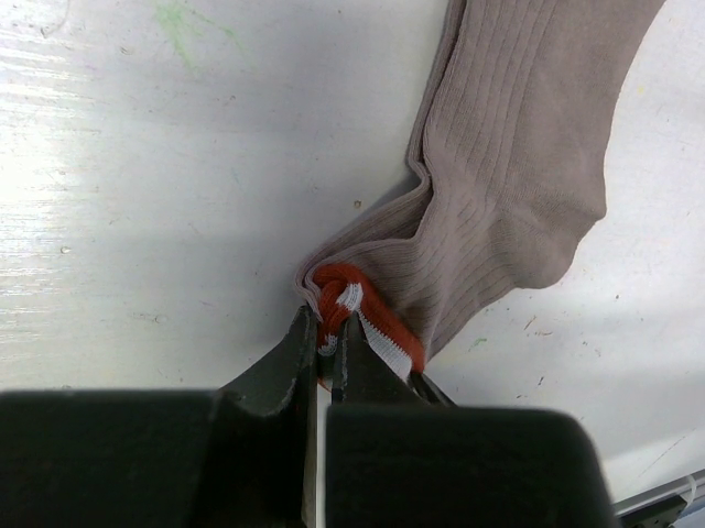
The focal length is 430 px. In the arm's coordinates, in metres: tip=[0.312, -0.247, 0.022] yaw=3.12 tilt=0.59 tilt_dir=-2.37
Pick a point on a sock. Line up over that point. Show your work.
Sock: pixel (510, 134)
Going straight down, the gripper lands at: (320, 299)
Error right in the image ≈ 0.074 m
Error up in the image ≈ 0.056 m
Image right, in the arm's axes = (cos(yaw), sin(yaw)) = (cos(3.12), sin(3.12)) = (-1.000, 0.022)
Image up, in the arm's axes = (-sin(yaw), cos(yaw)) = (-0.022, -1.000)
Move = error right * image right + error up * image up = 0.074 * (-1.000, 0.022) + 0.056 * (-0.022, -1.000) = (-0.075, -0.054) m
Target = tip + move = (0.312, -0.247) + (-0.075, -0.054) = (0.237, -0.301) m
Distance to move = sqrt((-0.075)^2 + (-0.054)^2) = 0.092 m
Lined up before moving (within 0.02 m)? 0.092 >= 0.02, so no
